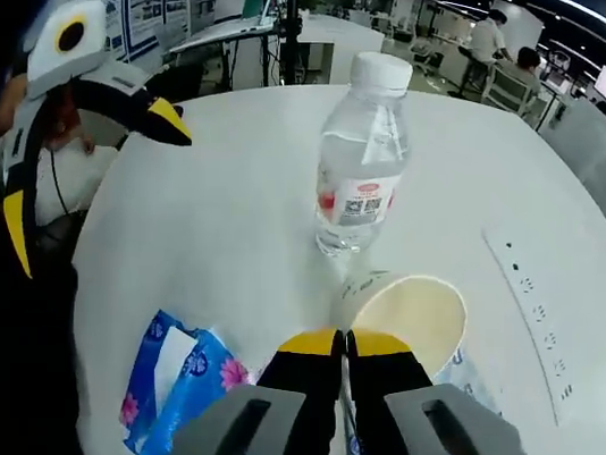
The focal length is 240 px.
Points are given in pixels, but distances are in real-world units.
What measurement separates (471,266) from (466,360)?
0.12 m

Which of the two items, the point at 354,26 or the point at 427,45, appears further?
the point at 427,45

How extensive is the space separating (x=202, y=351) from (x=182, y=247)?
0.13 metres

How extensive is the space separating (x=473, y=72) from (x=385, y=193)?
3753 mm

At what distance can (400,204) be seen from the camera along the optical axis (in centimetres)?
28.0

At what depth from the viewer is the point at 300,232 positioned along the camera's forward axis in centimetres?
25.7

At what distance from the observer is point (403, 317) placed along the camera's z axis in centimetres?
12.1

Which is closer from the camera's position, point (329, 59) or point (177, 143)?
point (177, 143)

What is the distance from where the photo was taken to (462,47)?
7.073 feet

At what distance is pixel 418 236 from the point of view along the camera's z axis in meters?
0.25

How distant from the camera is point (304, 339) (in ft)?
0.32

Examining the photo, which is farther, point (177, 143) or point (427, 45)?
point (427, 45)

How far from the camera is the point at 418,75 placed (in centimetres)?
287.9

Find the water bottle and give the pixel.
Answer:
(360,161)

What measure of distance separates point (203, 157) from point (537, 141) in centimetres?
93.3

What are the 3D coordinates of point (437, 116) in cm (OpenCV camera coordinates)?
(29.9, -25.7, 44.4)

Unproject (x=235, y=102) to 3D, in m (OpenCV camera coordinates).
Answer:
(-0.153, -0.263, 0.452)

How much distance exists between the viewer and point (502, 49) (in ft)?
5.19
